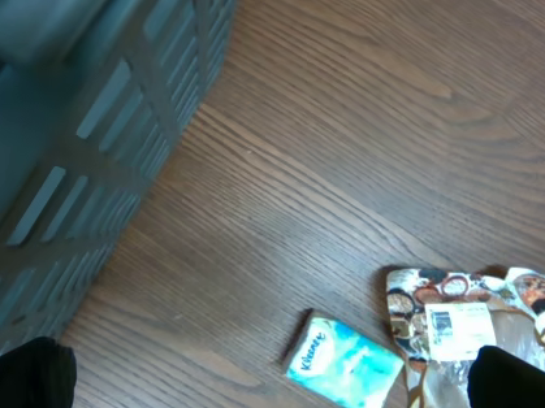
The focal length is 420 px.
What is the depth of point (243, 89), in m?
0.34
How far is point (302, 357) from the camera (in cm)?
30.5
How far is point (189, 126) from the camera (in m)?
0.34
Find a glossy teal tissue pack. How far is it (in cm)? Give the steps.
Position in the image: (338, 363)
Endpoints: (296, 341), (389, 389)
Size in the image = √((389 - 296)² + (389 - 341)²) = 105 px
Real size ≈ 7.7 cm
Distance from the camera = focal length × real size / size in the image = 420 × 7.7 / 105 = 30.8 cm
